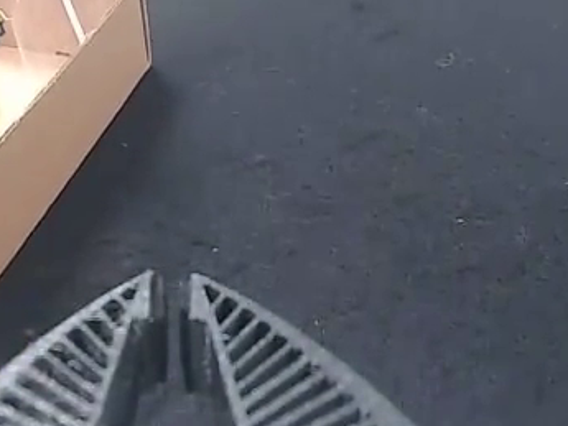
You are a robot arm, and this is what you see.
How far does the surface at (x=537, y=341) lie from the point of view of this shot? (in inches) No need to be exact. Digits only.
10
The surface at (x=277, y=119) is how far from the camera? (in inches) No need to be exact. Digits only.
12
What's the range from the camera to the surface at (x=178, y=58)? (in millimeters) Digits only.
340
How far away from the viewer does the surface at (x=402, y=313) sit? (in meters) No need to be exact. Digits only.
0.25
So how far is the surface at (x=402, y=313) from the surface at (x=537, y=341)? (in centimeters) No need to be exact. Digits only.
4
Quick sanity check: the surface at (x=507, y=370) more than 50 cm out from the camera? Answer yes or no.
No
